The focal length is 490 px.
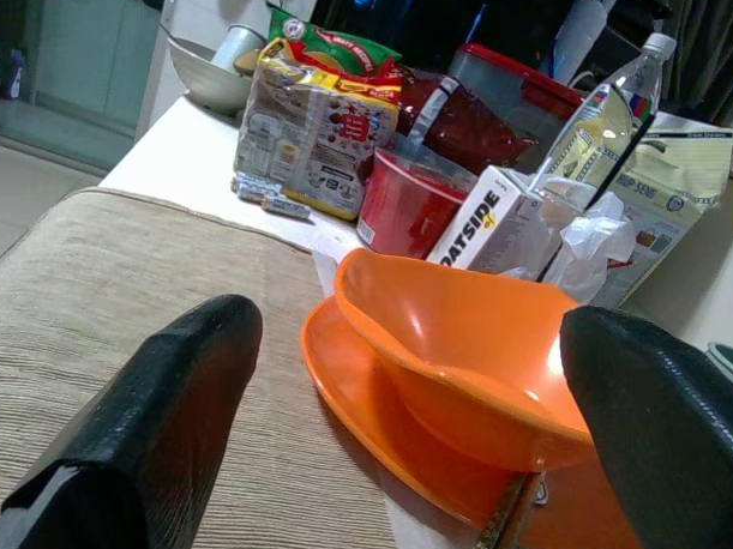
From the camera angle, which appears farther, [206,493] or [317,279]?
[317,279]

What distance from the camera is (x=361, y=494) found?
0.205m

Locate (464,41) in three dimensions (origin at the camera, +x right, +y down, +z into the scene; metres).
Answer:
(0.121, -0.288, 0.597)

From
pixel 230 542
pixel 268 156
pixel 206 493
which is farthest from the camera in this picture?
pixel 268 156

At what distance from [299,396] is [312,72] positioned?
0.350m

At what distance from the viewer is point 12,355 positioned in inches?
7.66

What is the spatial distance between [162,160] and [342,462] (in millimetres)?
350

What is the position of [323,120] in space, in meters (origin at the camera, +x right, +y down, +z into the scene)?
(-0.043, -0.150, 0.473)

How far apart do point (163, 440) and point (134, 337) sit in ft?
0.629

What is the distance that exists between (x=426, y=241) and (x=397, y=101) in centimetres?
14.6

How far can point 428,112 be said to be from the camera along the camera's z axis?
52.6 cm

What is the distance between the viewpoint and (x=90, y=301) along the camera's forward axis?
241 millimetres

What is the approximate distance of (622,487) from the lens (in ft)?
0.261

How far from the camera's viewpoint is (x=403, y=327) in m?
0.299

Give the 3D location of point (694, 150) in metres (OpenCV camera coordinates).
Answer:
(0.334, -0.127, 0.490)

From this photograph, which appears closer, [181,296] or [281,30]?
[181,296]

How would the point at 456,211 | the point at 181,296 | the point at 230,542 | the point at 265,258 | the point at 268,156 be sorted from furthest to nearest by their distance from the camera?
the point at 268,156 > the point at 456,211 > the point at 265,258 > the point at 181,296 > the point at 230,542

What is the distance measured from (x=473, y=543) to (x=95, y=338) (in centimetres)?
19.1

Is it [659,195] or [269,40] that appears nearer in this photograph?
[659,195]

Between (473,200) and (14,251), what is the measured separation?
0.325 meters

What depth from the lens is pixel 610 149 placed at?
0.454 m

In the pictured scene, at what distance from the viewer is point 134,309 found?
249 millimetres

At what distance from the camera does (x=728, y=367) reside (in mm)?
326
